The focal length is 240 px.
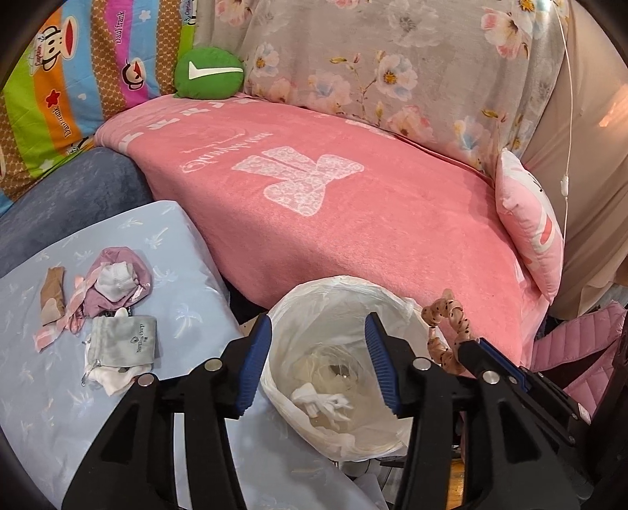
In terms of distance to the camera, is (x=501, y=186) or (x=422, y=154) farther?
(x=422, y=154)

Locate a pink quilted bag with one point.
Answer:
(581, 341)

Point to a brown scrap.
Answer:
(53,297)

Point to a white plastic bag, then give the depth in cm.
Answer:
(397, 302), 34.1 cm

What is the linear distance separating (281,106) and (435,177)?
2.211 ft

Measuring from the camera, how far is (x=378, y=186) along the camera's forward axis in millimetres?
510

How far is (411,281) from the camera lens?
342 millimetres

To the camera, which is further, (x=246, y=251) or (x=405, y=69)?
(x=405, y=69)

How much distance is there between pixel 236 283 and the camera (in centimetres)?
51.0

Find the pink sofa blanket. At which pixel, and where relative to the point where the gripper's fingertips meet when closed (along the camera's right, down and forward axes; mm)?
[353,204], offset (64, -134, 317)

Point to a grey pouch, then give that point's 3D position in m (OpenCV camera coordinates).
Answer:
(121, 339), at (-0.236, 0.099, 0.203)

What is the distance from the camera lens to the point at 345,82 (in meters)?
0.740

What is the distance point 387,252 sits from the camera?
37.4 cm

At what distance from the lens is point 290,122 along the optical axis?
0.708 metres

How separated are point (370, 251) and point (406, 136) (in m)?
0.667

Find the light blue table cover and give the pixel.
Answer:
(39, 392)

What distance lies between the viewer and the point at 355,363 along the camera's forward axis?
46.1cm

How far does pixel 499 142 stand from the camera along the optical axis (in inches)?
22.81

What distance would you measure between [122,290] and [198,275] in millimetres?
120

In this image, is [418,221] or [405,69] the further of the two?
[405,69]

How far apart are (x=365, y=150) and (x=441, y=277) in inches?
17.30

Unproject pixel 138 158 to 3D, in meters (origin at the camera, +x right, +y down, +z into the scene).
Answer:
(-0.507, -0.276, 0.494)

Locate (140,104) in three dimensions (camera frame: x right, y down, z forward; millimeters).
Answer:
(-784, -664, 675)
